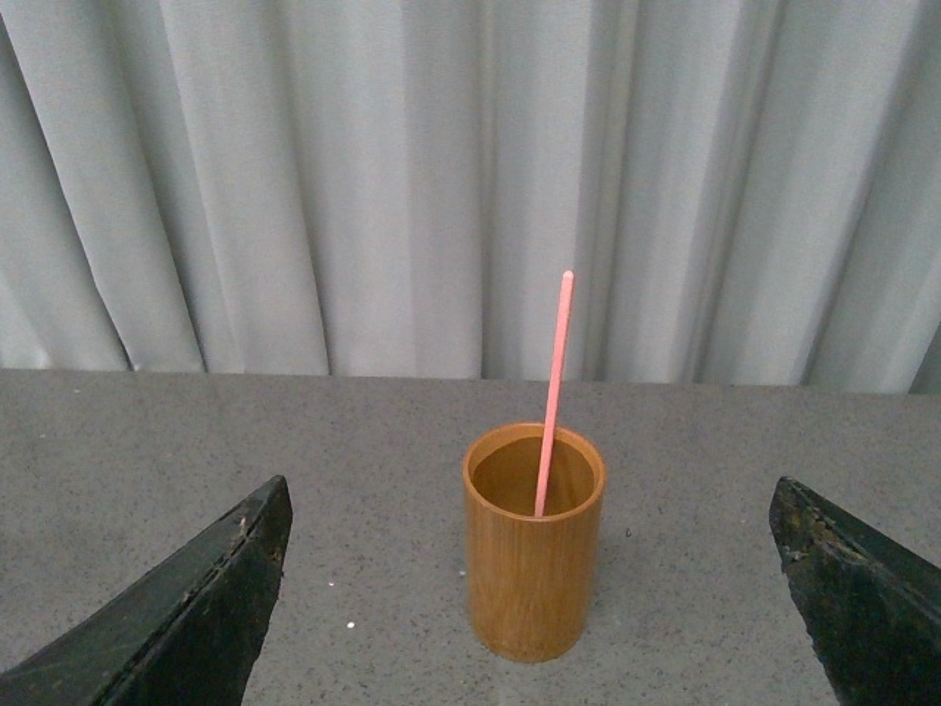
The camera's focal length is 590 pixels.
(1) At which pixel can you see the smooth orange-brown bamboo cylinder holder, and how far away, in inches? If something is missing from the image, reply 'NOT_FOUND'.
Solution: <531, 567>, 12.5 in
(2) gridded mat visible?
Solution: no
